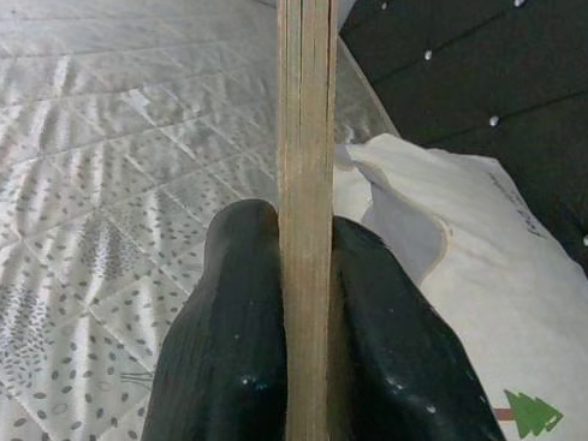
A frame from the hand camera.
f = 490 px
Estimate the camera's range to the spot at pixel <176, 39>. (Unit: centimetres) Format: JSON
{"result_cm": 92.2}

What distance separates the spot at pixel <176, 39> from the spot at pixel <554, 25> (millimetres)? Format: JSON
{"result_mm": 668}

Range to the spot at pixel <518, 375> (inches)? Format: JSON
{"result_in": 19.6}

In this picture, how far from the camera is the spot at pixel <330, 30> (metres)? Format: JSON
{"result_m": 0.085}

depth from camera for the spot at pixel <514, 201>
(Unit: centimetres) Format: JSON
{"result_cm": 71.2}

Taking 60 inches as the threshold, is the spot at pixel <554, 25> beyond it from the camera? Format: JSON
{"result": false}

